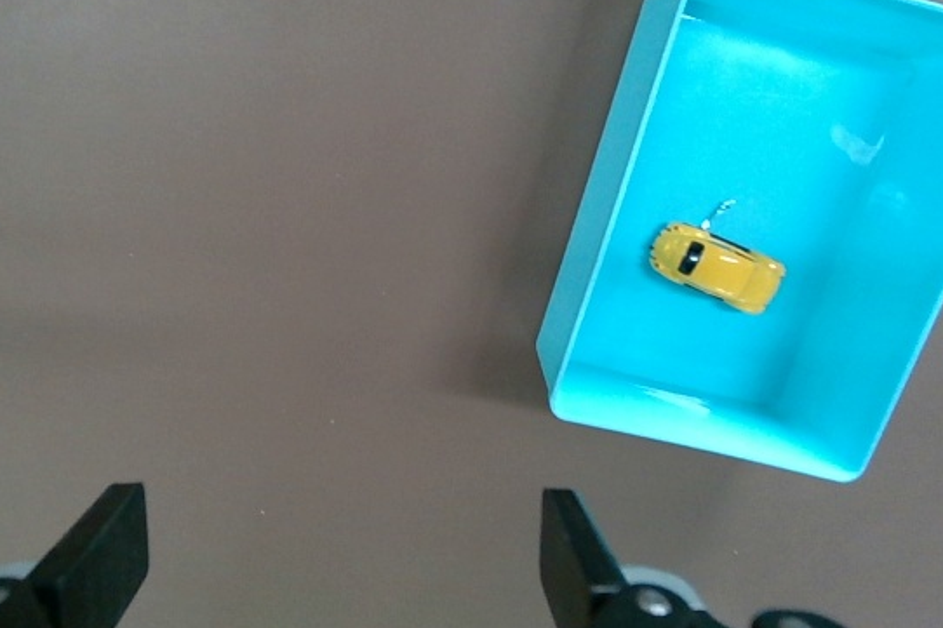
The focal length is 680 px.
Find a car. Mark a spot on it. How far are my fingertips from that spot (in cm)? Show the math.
Where the fingertips would meet: pixel (349, 503), depth ~ 16.4 cm
Car: pixel (693, 256), depth ~ 51.6 cm
Forward = object depth - fingertip depth = 51.6 - 16.4 = 35.2 cm
Right of the fingertips ~ 24.1 cm
Down from the fingertips ~ -6.1 cm
Straight-line distance = sqrt(forward**2 + right**2 + down**2) = sqrt(35.2**2 + 24.1**2 + (-6.1)**2) = 43.1 cm
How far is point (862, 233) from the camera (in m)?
0.528
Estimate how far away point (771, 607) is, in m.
0.641
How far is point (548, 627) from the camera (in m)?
0.640
